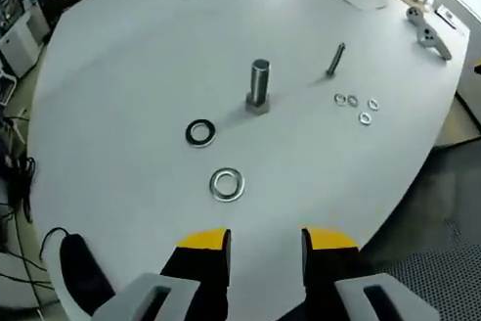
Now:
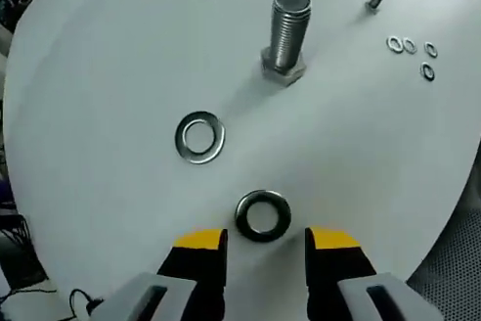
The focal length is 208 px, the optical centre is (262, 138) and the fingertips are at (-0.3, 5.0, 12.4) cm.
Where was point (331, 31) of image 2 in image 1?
[295, 88]
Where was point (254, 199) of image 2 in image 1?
[223, 173]
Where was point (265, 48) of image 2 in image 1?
[249, 92]
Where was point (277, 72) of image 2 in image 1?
[253, 106]
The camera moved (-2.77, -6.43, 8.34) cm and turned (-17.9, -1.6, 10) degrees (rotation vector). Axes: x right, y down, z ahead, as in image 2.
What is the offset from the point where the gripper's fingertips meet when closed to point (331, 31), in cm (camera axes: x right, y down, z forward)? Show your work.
Same point in image 1: (295, 88)
Lens distortion: too large to triangulate
Estimated depth: about 15.3 cm
Right of the camera: about 5.9 cm
Down from the camera: about -9.1 cm
Offset = (right, down, depth) - fingertips = (5.9, -9.1, 15.3) - (-0.3, 5.0, 12.4) = (6.2, -14.1, 2.9) cm
If I closed now, would that point be between the fingertips? no
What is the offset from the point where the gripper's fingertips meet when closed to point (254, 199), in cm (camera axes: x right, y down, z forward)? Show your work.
Same point in image 1: (223, 173)
Lens distortion: small
With the camera's turn undone = (223, 173) rotated by (17.9, 1.6, -10) degrees = (230, 113)
Parallax in y = 113 - 199 = -86 px
Pixels from centre = 113 - 138 = -25 px
Depth = (focal length * move down - pixels from centre * move ahead) / parallax = (208 * (-6.43) - (-25) * 8.34) / (-86) = (-1337.44 - (-208.5)) / (-86) = -1128.94 / (-86) = 13.1 cm
Right of the camera: about -0.5 cm
Down from the camera: about 4.0 cm
Offset = (right, down, depth) - fingertips = (-0.5, 4.0, 13.1) - (-0.3, 5.0, 12.4) = (-0.2, -1.0, 0.7) cm
If I closed now, would that point be between the fingertips? maybe
